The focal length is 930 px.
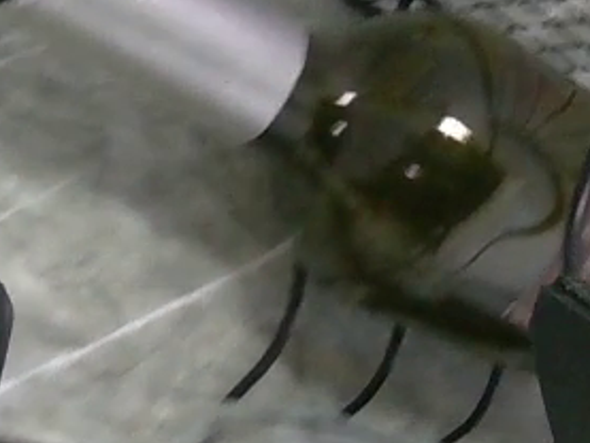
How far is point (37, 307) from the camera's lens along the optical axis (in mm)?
231

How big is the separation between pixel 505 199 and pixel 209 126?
6.5cm

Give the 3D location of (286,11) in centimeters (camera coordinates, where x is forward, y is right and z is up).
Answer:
(24.9, -0.2, 5.7)

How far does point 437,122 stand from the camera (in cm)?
19.4

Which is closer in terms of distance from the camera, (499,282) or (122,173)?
(499,282)

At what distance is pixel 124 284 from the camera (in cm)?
24.0

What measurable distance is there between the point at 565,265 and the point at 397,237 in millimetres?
36

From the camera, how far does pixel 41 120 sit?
22.4 centimetres

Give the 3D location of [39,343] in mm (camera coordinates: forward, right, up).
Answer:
(232, -64, -30)

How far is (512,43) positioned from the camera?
20.4cm

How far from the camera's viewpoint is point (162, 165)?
0.24 m

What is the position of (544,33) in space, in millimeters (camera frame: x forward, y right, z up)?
(293, 80, 60)

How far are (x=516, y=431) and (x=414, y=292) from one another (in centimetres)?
12.1

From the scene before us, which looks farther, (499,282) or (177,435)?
(177,435)

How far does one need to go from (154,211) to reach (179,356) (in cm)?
4.0

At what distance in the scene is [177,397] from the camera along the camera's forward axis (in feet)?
0.83

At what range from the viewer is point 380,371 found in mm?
266

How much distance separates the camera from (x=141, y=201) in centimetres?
23.9

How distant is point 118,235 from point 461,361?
0.12 metres

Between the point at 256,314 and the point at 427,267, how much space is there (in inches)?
2.67
